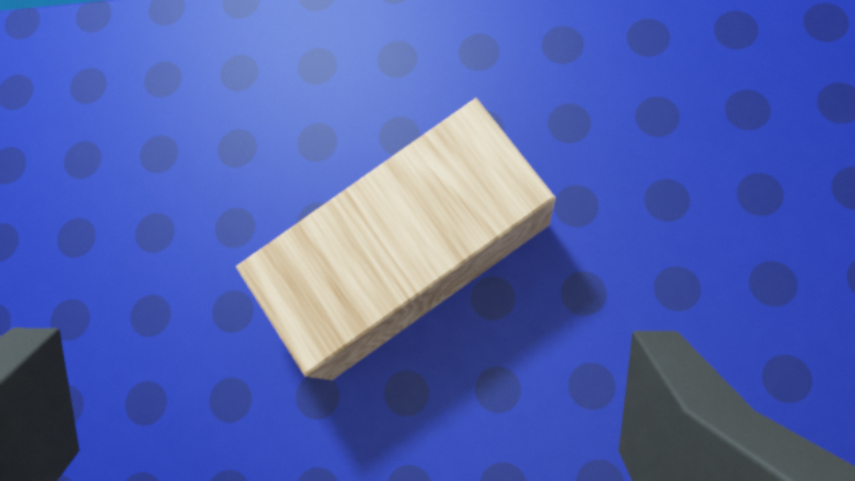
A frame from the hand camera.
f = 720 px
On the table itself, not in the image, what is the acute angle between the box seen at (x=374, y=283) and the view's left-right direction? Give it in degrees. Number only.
35
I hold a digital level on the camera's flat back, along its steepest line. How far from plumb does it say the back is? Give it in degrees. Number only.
76
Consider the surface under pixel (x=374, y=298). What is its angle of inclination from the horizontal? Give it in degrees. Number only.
0
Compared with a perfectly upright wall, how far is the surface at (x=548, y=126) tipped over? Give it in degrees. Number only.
90
